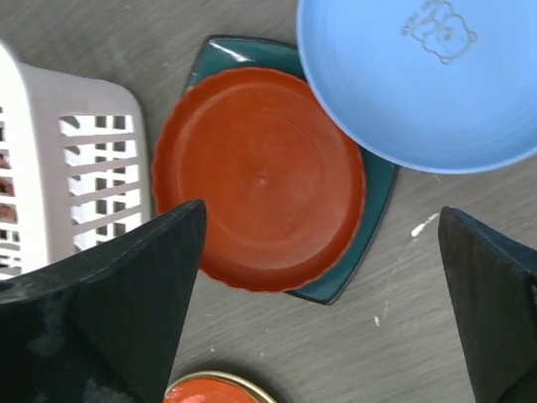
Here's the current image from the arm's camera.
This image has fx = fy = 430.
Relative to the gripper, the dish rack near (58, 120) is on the left.
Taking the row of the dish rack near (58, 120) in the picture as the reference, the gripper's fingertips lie below it.
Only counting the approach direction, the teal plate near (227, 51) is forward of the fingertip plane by 19.6 cm.
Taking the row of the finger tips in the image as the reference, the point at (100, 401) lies below it.
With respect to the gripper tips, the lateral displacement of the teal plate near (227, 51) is 7.5 cm to the left.
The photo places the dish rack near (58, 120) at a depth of 26.3 cm.
